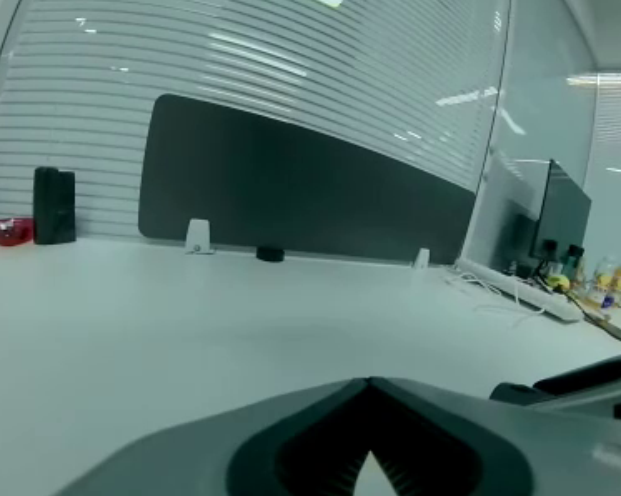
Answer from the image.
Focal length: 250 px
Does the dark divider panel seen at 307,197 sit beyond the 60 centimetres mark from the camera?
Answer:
No.
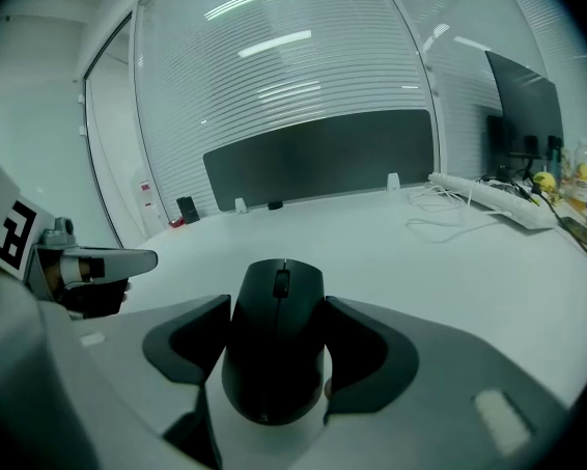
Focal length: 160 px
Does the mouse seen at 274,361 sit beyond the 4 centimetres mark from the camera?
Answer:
Yes.
